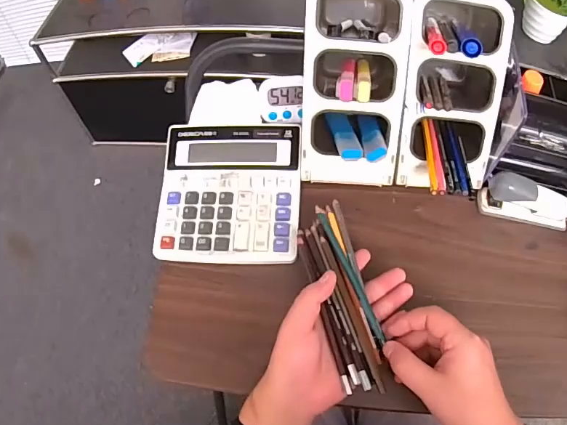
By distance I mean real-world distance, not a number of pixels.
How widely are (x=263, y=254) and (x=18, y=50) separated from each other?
71.61 inches

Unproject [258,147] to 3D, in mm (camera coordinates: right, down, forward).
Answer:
(-29, -75, 517)

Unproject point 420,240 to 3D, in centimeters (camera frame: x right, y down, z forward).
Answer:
(15.3, 3.0, 48.5)

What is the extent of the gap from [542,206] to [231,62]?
0.881 meters

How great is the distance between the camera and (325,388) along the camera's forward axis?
391 mm

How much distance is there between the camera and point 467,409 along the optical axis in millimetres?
330

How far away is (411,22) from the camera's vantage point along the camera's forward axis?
41.4cm

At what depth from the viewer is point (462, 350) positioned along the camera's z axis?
352 millimetres

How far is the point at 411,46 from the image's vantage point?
1.393ft

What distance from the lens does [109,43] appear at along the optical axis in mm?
1190

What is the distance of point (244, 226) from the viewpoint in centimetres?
48.2

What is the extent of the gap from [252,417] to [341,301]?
0.452ft

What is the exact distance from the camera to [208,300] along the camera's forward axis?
465mm

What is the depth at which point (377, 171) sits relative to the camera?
484 millimetres

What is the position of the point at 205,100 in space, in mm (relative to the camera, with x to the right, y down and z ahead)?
(-101, -147, 569)

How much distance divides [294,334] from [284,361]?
0.086 ft
